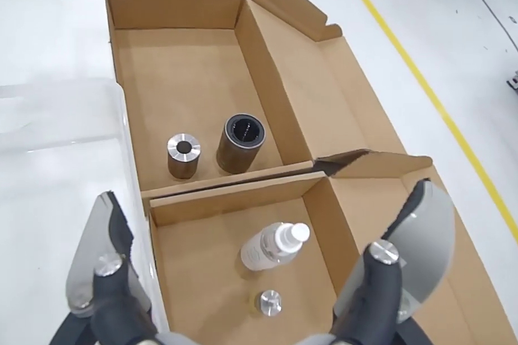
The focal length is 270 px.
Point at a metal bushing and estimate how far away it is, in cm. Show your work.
Location: (243, 134)
Opposite edges: (222, 135), (257, 152)
Size in pixels = sqrt((257 - 222)**2 + (152 - 135)**2) = 39 px
Actual size ~ 4.7 cm
Depth = focal length * actual size / size in pixels = 270 * 4.7 / 39 = 32.5 cm
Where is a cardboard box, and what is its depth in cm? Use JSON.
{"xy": [268, 52], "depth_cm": 39.9}
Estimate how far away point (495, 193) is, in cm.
154.7
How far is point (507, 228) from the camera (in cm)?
145.8
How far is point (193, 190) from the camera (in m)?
0.289
